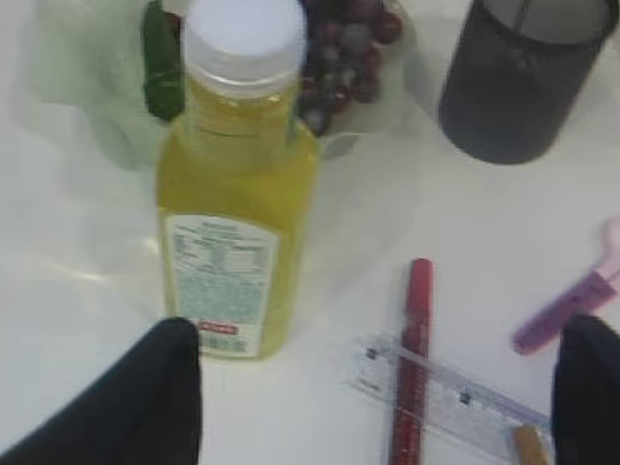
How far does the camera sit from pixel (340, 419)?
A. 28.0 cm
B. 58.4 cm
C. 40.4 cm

C

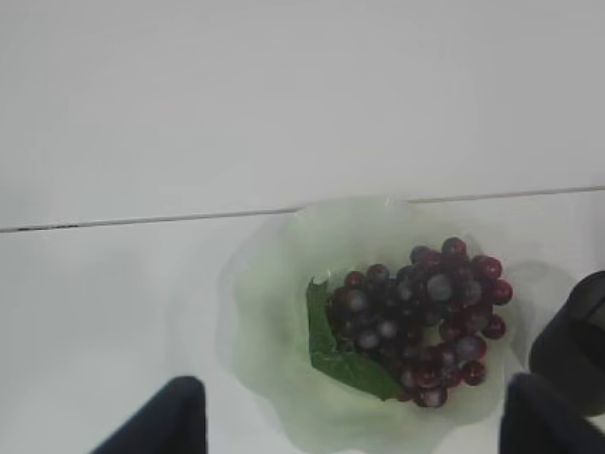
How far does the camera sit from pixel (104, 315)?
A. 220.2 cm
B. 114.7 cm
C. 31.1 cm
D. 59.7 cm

D

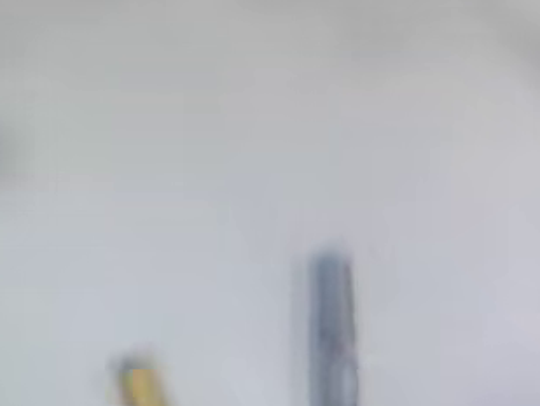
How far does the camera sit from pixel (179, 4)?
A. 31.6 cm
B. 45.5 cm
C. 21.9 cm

A

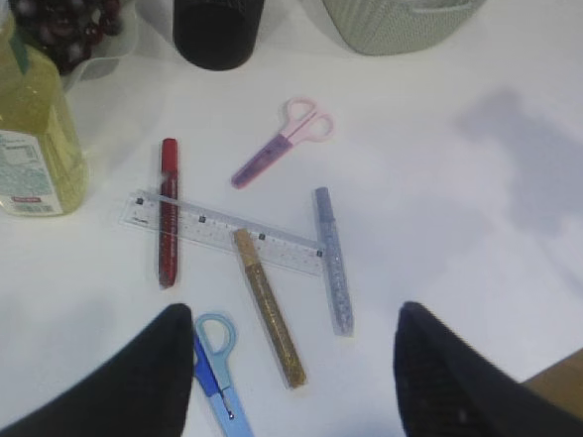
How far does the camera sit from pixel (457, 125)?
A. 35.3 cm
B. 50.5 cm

B

